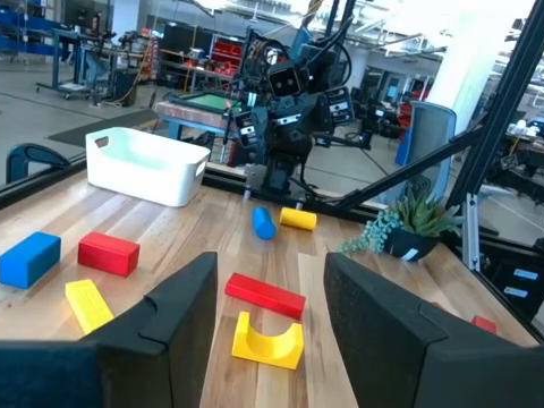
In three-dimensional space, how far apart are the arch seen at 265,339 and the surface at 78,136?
Around 397.6 centimetres.
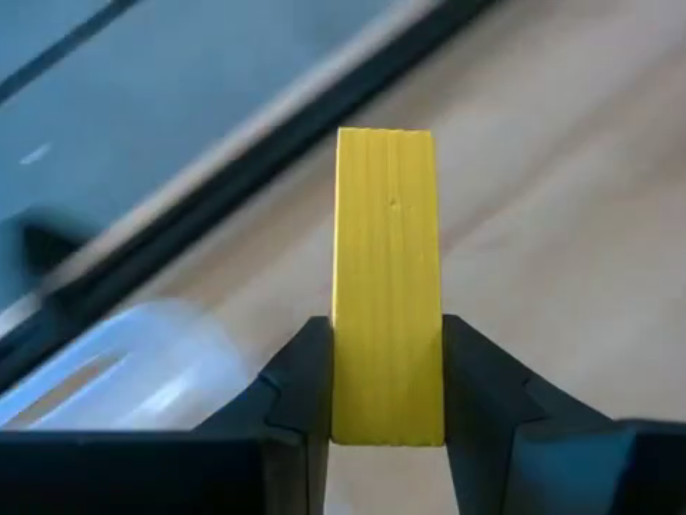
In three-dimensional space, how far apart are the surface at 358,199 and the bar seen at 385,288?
Around 2.2 centimetres.
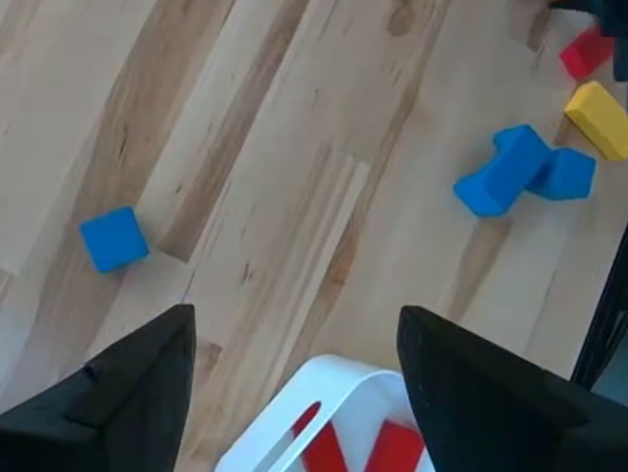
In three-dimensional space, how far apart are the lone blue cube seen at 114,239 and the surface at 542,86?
Around 34.6 centimetres.
